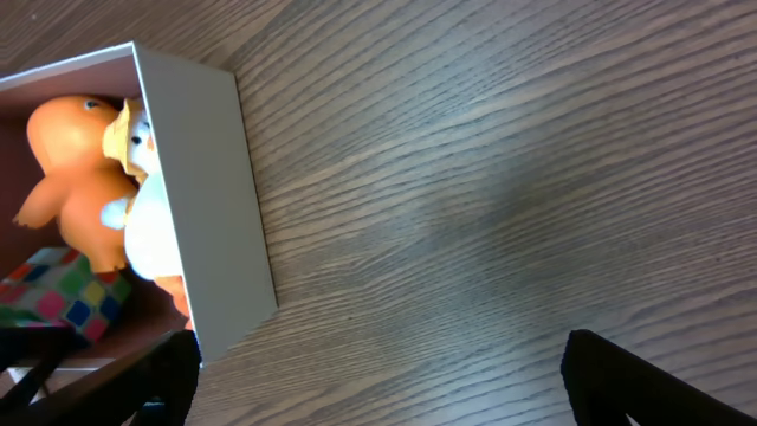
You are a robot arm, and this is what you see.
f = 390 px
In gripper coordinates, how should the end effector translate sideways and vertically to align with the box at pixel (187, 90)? To center the box at pixel (187, 90) on the tool axis, the gripper moves 11.8 centimeters left and 4.1 centimeters up.
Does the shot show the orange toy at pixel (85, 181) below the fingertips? No.
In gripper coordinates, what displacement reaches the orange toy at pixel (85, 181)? It's 21.3 centimeters left, 2.4 centimeters down and 18.8 centimeters forward.
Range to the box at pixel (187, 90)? 23.8 centimeters.
